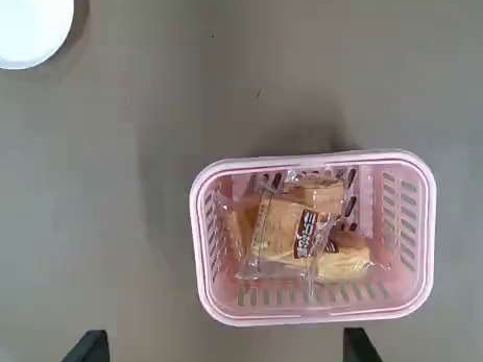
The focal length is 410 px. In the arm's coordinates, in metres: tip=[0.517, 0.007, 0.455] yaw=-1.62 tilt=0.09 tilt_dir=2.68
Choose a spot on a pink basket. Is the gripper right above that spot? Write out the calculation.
Pink basket: pixel (392, 185)
Spot straight below the gripper: (257, 167)
Gap right in the picture ~ 0.178 m
Gap up in the picture ~ -0.014 m
Picture right, in the arm's axes = (cos(yaw), sin(yaw)) = (cos(-1.62), sin(-1.62)) = (-0.049, -0.999)
Picture up, in the arm's axes = (-sin(yaw), cos(yaw)) = (0.999, -0.049)
Move = gap right * picture right + gap up * picture up = 0.178 * (-0.049, -0.999) + (-0.014) * (0.999, -0.049) = (-0.023, -0.177) m
Goal = tip + move = (0.517, 0.007) + (-0.023, -0.177) = (0.494, -0.170) m
Distance to move = sqrt((-0.023)**2 + (-0.177)**2) = 0.178 m
Lined up (within 0.02 m)? 0.178 >= 0.02, so no
